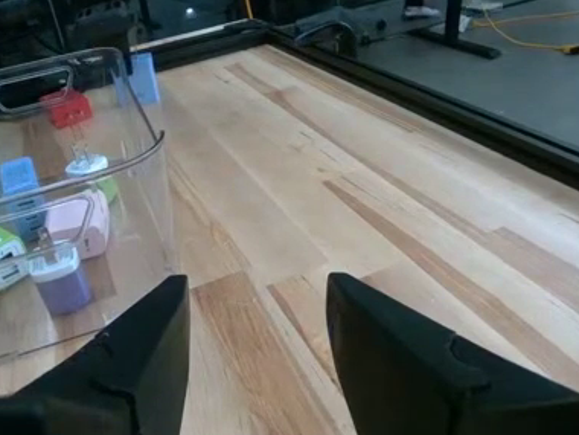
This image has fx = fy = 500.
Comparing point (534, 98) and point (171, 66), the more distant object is point (534, 98).
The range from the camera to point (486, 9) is 386.5 centimeters.
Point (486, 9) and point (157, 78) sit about 380.7 centimeters from each other.
